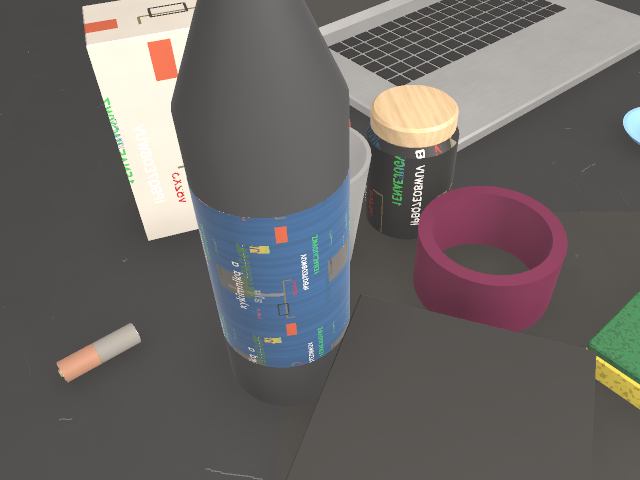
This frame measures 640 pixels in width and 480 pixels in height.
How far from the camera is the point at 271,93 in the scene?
22.9 cm

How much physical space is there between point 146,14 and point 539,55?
0.419 meters

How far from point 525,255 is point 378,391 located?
17.6 cm

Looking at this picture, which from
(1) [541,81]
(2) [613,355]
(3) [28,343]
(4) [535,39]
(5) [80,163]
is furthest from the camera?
(4) [535,39]

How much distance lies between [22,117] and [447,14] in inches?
18.64

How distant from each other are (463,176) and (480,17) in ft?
0.916

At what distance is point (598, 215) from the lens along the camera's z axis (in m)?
0.474

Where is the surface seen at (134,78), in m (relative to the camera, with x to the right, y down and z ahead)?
(-0.116, -0.101, 0.383)

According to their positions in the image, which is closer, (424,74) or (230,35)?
(230,35)

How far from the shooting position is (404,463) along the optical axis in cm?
29.2

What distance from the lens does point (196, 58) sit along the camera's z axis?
0.232m

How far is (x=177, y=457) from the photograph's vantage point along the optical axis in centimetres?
34.5

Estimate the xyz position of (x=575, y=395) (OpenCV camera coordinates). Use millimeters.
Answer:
(131, 80, 315)

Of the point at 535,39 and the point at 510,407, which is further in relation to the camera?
the point at 535,39

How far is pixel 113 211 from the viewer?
1.638 feet

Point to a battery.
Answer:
(98, 352)

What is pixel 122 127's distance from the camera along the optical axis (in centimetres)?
40.2

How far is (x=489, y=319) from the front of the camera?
1.262 feet
